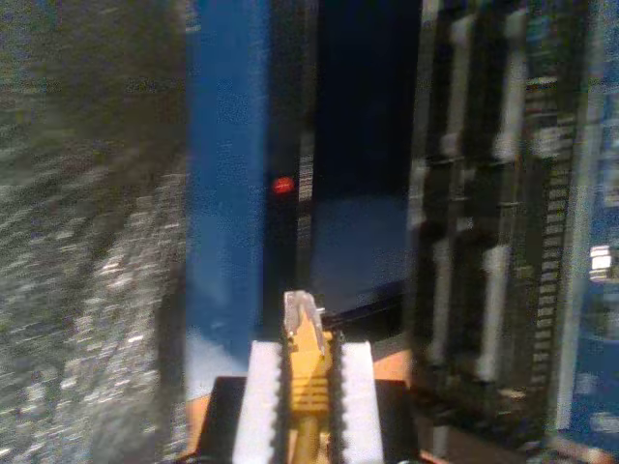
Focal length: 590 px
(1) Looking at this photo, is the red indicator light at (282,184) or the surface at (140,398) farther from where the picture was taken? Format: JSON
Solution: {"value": "red indicator light at (282,184)"}
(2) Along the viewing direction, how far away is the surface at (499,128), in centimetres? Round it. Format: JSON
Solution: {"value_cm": 28}
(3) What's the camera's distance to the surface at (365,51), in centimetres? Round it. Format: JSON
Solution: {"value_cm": 43}
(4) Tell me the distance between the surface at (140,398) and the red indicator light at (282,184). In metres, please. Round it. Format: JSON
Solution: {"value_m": 0.16}
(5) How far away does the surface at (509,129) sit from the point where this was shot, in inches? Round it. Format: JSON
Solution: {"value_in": 11}
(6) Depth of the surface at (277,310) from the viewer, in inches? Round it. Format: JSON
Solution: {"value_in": 17}
